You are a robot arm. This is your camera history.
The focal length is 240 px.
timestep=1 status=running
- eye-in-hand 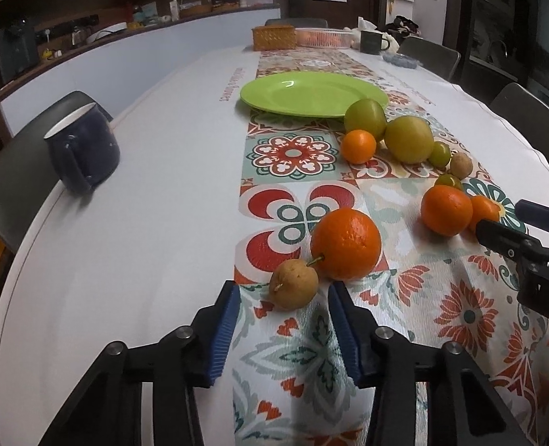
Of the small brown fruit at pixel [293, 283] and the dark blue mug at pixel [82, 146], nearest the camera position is the small brown fruit.
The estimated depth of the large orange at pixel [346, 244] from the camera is 0.124 meters.
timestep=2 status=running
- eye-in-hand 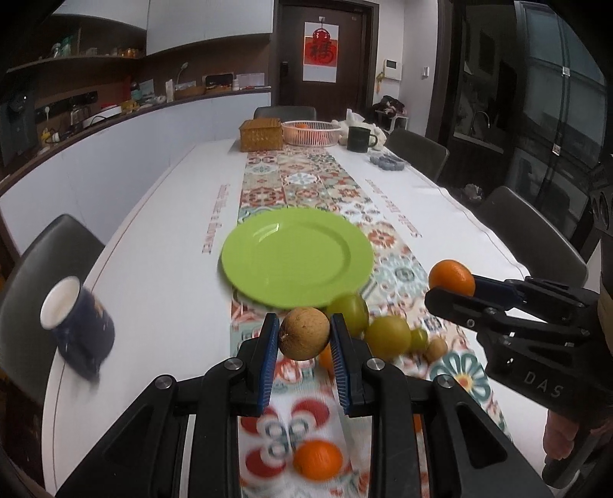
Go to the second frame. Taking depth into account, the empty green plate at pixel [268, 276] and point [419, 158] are 0.773 meters apart.
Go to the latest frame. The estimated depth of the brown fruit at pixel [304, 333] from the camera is 0.105 meters.
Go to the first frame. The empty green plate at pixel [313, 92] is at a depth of 0.352 meters.
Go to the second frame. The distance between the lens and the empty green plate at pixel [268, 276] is 0.322 meters.
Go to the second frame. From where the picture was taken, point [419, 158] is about 0.759 meters away.
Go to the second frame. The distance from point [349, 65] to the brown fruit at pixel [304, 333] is 2.618 meters.
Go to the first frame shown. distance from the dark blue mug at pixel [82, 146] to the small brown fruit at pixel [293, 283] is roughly 0.261 meters
